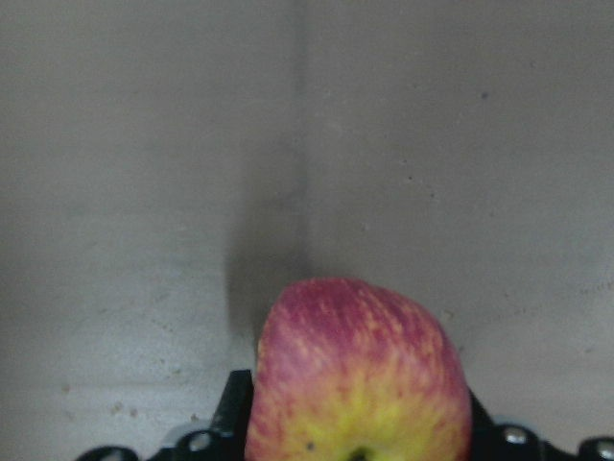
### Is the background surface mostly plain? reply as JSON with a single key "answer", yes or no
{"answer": "yes"}

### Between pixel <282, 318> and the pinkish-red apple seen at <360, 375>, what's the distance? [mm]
29 millimetres.

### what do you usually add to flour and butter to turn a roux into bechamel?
Milk

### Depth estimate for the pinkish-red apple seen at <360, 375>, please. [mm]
106 millimetres.

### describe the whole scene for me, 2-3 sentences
A red and yellow apple sits between the black jaws of a gripper at the bottom of the frame. Behind it is a plain grey surface with a few small dark specks and a darker shadowy streak. Nothing else is in view.

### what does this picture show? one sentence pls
A close-up of an apple held by a black gripper, in front of a grey surface.

